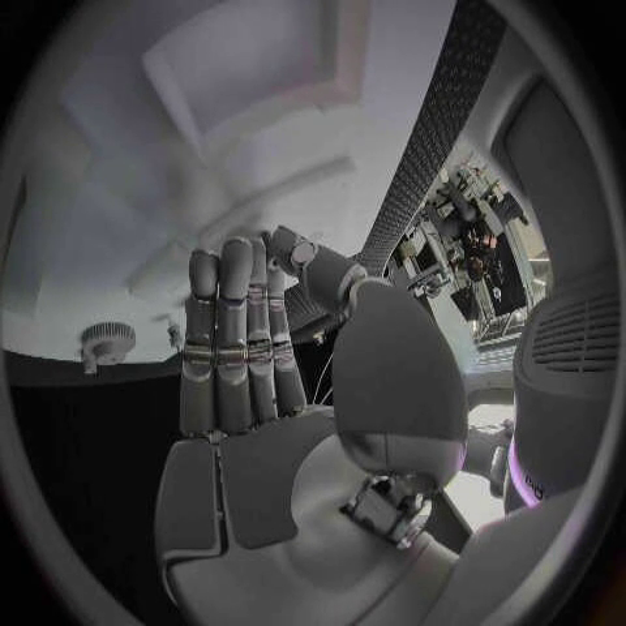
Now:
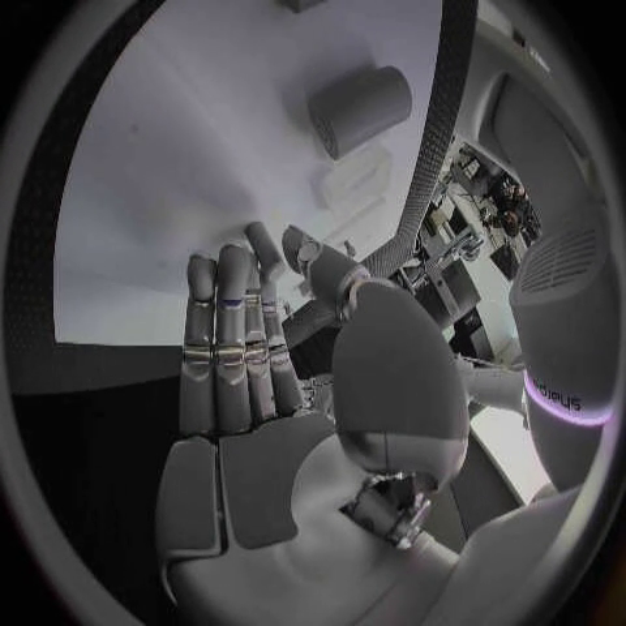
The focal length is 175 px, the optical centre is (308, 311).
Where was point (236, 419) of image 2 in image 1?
on the gripper
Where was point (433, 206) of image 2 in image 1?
[404, 237]
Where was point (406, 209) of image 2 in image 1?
[383, 214]
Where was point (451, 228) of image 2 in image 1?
[418, 264]
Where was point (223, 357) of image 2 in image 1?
moved
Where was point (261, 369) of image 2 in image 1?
moved
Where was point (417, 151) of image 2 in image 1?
[424, 97]
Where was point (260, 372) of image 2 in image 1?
moved
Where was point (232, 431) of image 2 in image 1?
on the gripper
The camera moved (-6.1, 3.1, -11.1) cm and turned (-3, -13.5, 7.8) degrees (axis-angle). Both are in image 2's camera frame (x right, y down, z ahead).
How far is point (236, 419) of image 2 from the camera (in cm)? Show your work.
In image 1: it moves with the camera, so can't triangulate
Depth by eye: about 7.6 cm
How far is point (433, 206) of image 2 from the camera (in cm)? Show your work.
In image 1: (404, 237)
Lens distortion: too large to triangulate
Depth by eye: about 106.4 cm
